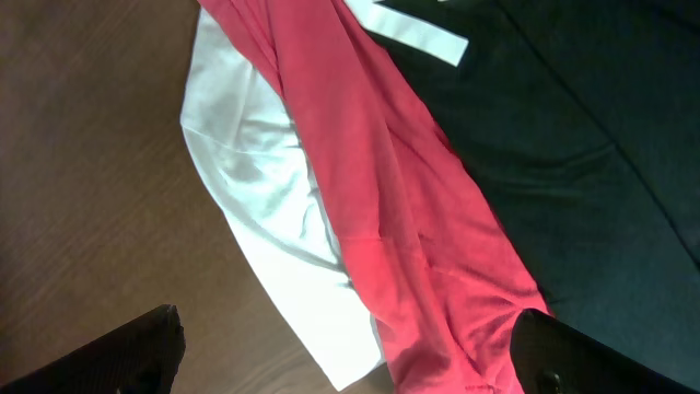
Q: The black cloth at <564, 103> relative to the end effector axis, up/down, as seen from the wrist camera? A rough figure will do.
A: 4 centimetres up
Q: Say whether the red garment at <443, 282> is less than 21 centimetres from the pincer tips. Return a boolean.
A: true
Q: how far forward along the gripper's axis is the black cloth at <564, 103> relative to the finger tips
A rough figure will do.
A: about 13 centimetres
